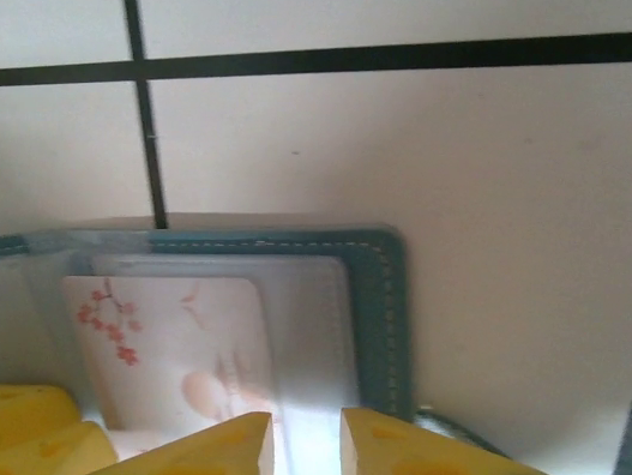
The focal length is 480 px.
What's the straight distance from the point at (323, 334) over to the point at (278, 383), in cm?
1.8cm
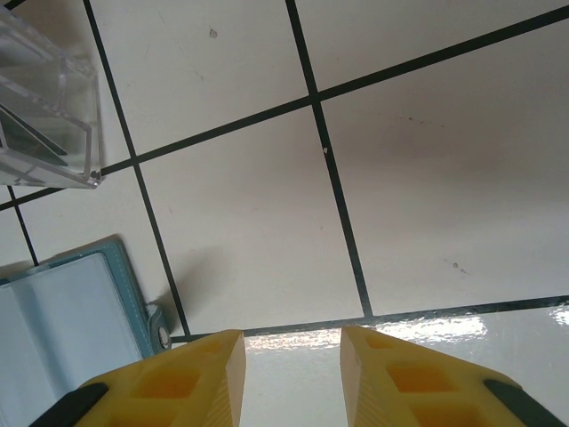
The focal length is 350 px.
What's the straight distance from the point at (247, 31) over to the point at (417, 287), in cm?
13.2cm
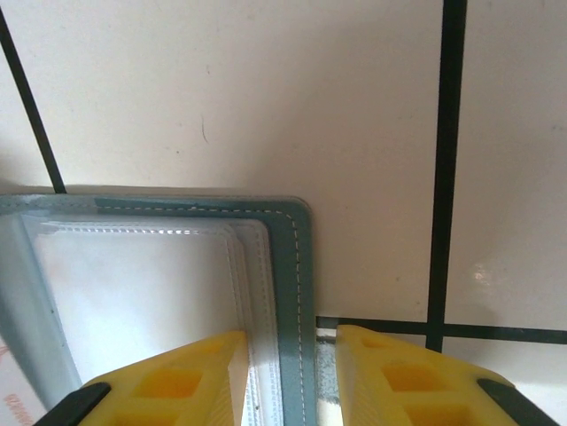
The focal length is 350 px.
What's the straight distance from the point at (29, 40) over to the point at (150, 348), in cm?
8.6cm
